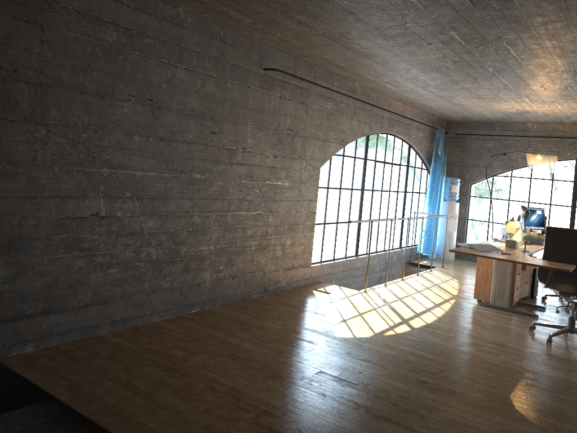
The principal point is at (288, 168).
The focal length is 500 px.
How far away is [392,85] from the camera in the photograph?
20.9ft

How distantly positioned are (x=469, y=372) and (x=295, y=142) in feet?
9.26

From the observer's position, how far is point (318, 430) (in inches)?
100

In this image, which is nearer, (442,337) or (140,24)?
(140,24)

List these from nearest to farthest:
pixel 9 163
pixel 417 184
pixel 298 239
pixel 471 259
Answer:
pixel 9 163
pixel 298 239
pixel 471 259
pixel 417 184

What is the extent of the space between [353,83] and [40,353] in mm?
4605

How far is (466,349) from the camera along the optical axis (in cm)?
403

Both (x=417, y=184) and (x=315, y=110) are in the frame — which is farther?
(x=417, y=184)

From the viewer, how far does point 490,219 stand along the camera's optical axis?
77.4ft

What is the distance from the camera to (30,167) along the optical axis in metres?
3.10

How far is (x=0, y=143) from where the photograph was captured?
116 inches

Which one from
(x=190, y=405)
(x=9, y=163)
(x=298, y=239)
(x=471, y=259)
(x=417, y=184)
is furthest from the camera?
(x=417, y=184)

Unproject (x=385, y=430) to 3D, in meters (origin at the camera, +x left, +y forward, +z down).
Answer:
(-0.51, 2.61, 1.37)

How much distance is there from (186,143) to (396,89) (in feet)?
11.3

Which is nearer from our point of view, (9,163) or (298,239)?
(9,163)

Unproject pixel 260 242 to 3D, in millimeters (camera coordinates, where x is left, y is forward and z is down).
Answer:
(288, 5041, 755)

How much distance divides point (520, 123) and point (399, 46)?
204 inches

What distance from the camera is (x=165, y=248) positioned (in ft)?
13.3

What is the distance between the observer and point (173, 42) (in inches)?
156

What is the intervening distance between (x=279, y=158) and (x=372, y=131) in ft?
7.09

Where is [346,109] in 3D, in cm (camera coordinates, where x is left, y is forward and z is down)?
(-74, 628, -74)

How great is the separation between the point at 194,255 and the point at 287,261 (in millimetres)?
1429

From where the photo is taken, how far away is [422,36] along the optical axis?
13.4ft
